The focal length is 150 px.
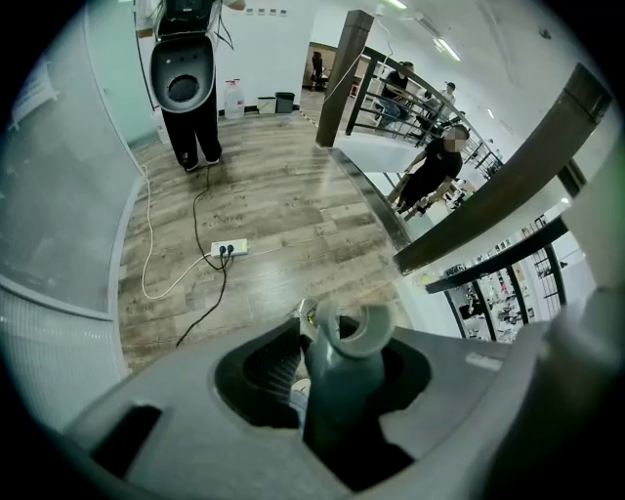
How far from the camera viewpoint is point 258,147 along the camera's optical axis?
1.266m

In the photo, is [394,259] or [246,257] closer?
[246,257]

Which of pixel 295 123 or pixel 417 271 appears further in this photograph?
pixel 295 123

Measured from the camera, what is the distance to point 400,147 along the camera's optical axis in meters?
1.795

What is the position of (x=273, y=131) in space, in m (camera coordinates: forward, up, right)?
(1.477, 1.411, -0.511)

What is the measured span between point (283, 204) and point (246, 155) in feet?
2.411

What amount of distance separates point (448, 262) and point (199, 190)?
1769 mm

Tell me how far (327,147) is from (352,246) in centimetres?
122.6

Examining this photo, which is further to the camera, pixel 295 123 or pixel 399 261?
pixel 295 123

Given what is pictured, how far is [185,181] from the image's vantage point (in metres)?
0.945

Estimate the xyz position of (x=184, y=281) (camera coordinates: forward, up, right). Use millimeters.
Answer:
(650, -190, -736)

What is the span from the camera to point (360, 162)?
1815 mm

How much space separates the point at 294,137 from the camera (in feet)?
4.808

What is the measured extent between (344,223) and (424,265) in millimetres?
577

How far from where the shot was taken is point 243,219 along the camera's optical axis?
0.885m

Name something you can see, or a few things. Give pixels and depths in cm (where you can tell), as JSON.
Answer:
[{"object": "white power strip", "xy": [226, 248], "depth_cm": 74.1}, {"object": "black stand", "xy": [186, 78]}]

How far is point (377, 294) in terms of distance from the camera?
82.7 centimetres

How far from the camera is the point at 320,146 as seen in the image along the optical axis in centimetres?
144.5
